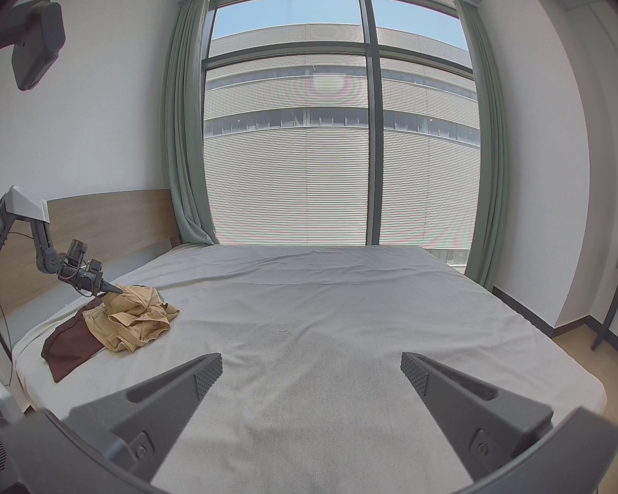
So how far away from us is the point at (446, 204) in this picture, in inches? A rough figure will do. Depth: 53 inches.
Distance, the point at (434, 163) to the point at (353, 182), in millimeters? 662 millimeters or so.
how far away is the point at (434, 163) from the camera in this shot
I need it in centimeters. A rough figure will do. It's about 128 centimeters away.
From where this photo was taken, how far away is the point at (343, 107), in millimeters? 1324 millimeters, roughly.
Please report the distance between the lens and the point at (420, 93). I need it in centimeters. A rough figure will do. The point at (420, 93) sits about 117 centimeters away.
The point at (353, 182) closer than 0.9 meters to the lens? nope
